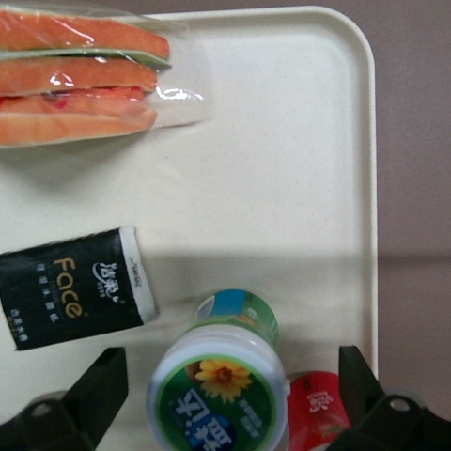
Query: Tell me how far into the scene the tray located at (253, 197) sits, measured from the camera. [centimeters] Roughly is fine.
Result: 21 cm.
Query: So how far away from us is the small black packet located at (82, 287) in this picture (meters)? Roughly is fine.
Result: 0.19 m.
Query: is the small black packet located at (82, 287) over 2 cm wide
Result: Yes.
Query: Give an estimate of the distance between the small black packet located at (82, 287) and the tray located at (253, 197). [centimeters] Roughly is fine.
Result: 11 cm.
